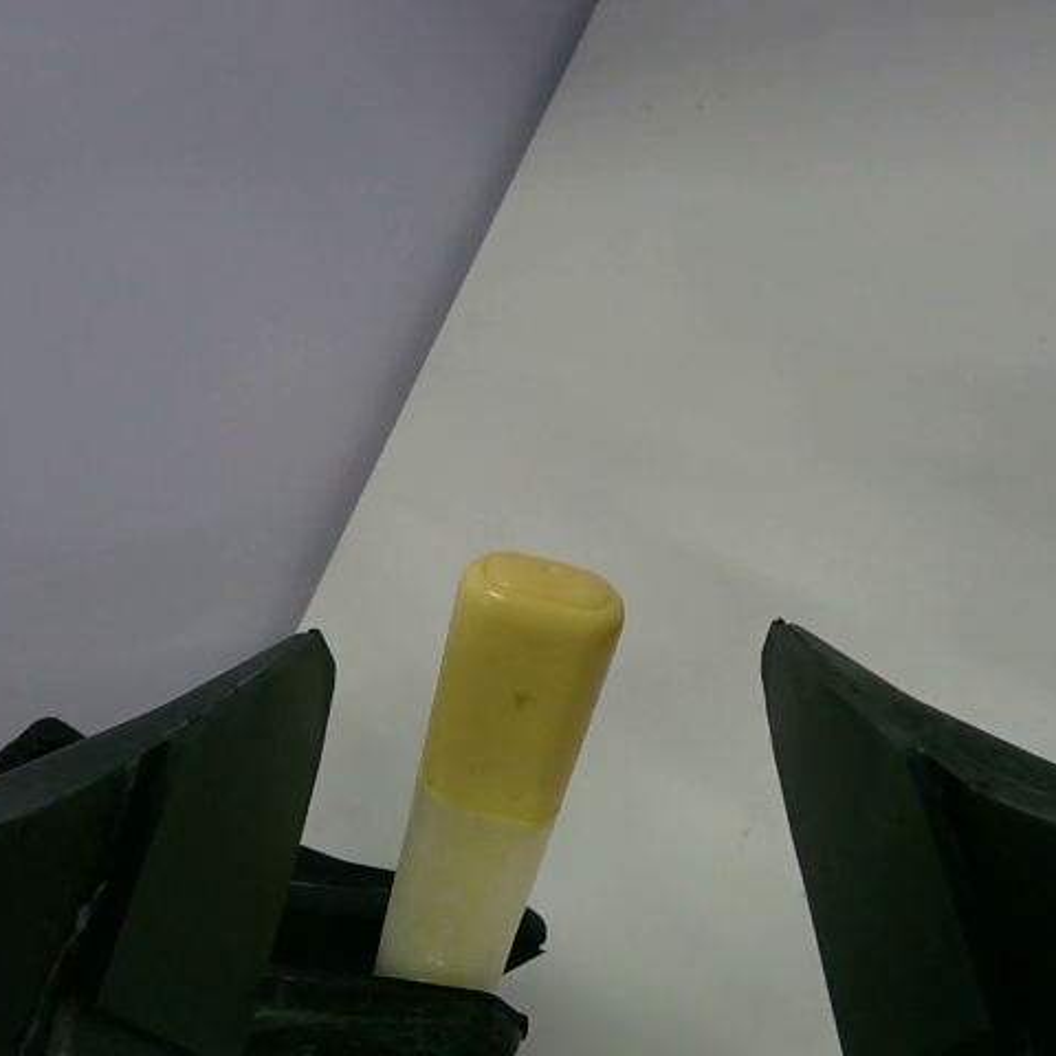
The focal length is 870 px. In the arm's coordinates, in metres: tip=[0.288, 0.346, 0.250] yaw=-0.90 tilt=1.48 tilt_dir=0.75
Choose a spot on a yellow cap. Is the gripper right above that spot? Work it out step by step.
Yellow cap: at (535, 625)
Spot straight below the gripper: (1011, 854)
Gap right in the image ~ 0.017 m (measured parallel to the ground, though from here the point appears left of the landing spot)
Gap up in the image ~ -0.009 m (measured parallel to the ground, though from here the point appears above the landing spot)
Image right, in the arm's axes = (cos(yaw), sin(yaw)) = (cos(-0.90), sin(-0.90)) = (0.622, -0.783)
Image up, in the arm's axes = (-sin(yaw), cos(yaw)) = (0.783, 0.622)
Move = gap right * image right + gap up * image up = 0.017 * (0.622, -0.783) + (-0.009) * (0.783, 0.622) = (0.004, -0.019) m
Target = tip + move = (0.288, 0.346) + (0.004, -0.019) = (0.292, 0.327) m
Length of the move = sqrt(0.004**2 + (-0.019)**2) = 0.019 m
Lined up (within 0.02 m)? 0.019 < 0.02, so yes
